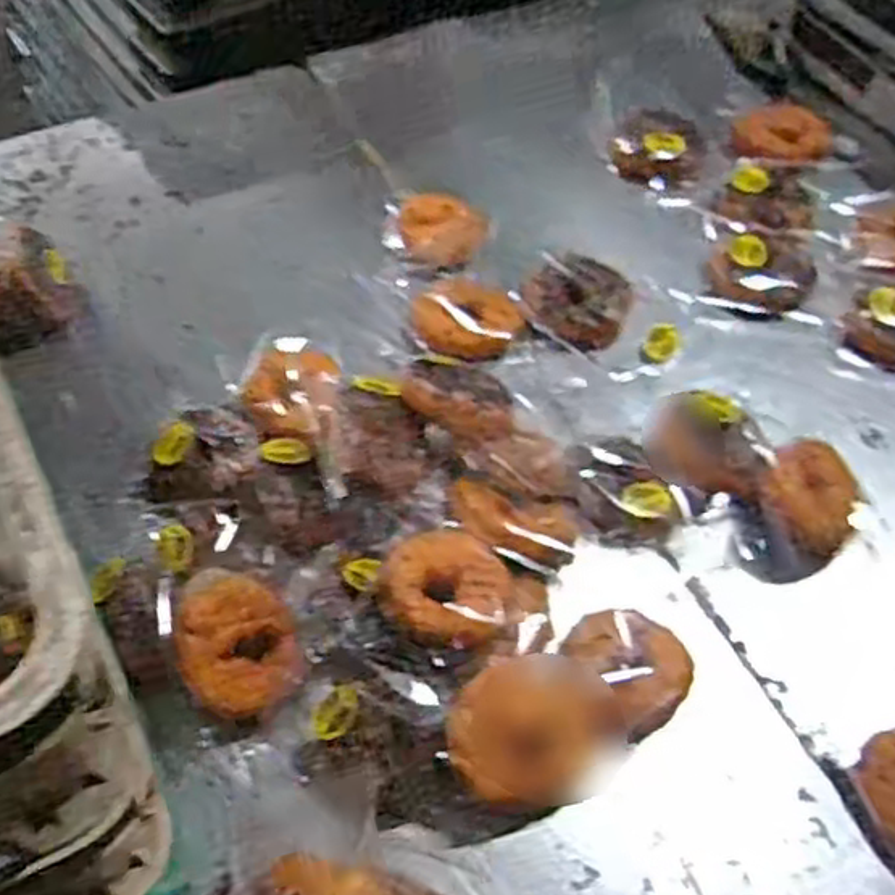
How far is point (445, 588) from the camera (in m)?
0.745
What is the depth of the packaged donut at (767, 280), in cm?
99.9
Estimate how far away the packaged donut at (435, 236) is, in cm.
102.5
